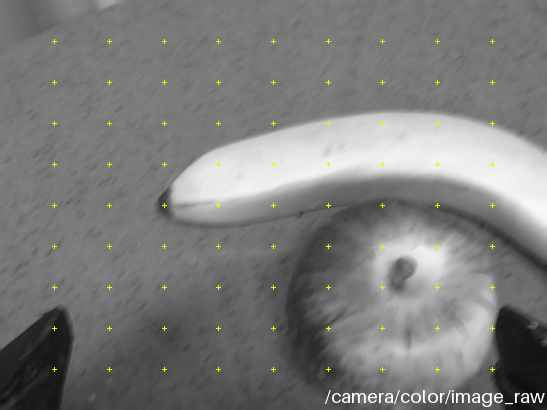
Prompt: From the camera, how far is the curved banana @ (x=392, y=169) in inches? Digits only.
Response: 8.7

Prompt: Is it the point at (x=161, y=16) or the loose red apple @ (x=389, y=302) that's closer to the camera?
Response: loose red apple @ (x=389, y=302)

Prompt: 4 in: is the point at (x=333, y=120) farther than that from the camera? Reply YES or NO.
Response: YES

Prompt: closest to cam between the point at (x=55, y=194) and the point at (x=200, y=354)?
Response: point at (x=200, y=354)

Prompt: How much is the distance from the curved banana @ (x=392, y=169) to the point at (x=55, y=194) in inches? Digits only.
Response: 6.4

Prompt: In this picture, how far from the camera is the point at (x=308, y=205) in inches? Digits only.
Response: 9.2

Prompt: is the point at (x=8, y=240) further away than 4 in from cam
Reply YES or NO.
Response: YES

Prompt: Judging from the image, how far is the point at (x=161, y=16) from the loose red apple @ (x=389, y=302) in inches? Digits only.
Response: 10.0

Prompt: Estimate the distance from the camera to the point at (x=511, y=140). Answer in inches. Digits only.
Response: 8.8

